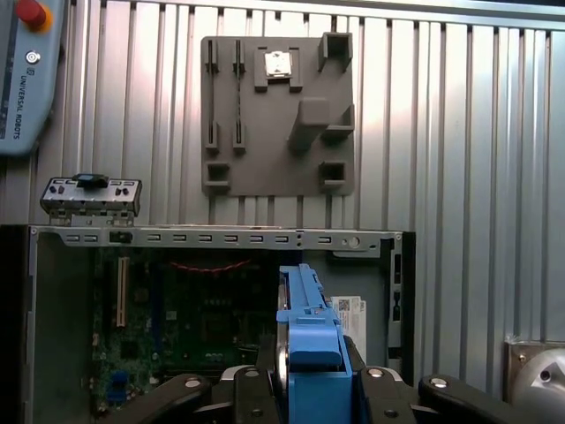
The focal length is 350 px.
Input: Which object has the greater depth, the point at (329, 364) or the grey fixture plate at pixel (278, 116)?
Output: My answer is the grey fixture plate at pixel (278, 116).
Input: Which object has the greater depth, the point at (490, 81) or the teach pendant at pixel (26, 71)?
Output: My answer is the point at (490, 81).
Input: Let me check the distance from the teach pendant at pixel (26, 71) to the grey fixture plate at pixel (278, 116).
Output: Around 0.319 meters.
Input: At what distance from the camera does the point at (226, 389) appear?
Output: About 0.109 meters from the camera.
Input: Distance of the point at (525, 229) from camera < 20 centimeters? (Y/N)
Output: N.
